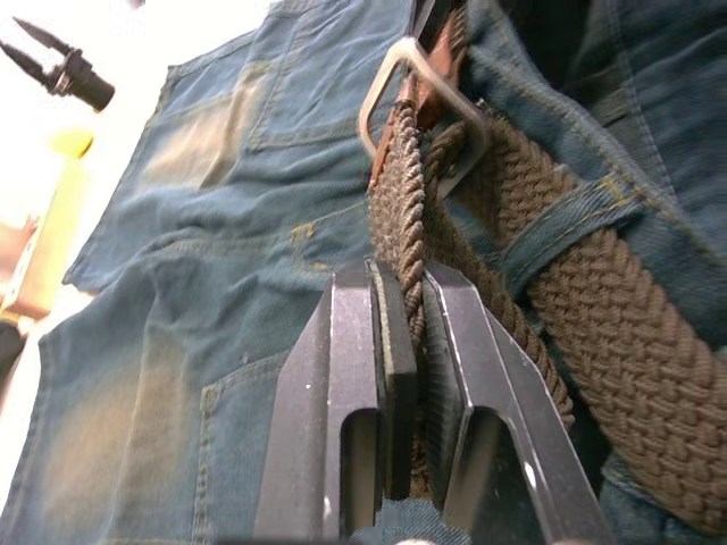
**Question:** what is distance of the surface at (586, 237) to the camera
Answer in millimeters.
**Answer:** 115 mm

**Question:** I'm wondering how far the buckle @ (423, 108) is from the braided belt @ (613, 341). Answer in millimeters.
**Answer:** 75 mm

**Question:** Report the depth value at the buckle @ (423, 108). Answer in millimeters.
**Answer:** 115 mm

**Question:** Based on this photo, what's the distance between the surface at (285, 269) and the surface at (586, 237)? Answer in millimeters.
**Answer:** 184 mm

